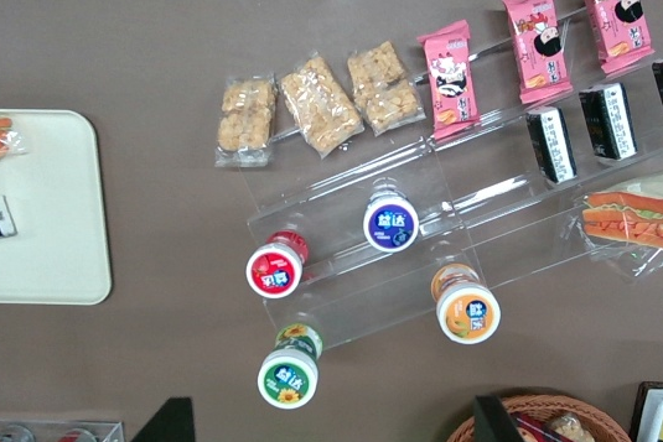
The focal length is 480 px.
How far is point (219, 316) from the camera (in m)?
0.679
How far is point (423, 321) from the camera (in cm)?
67.7
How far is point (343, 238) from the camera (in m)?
0.650
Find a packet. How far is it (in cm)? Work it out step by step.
Pixel: (529, 10)
Edges: (513, 45), (557, 36)
Size in pixels = √((557 - 513)² + (45 - 36)²) = 45 px
Actual size ≈ 5.1 cm
Depth = focal length · actual size / size in pixels = 480 · 5.1 / 45 = 54.4 cm
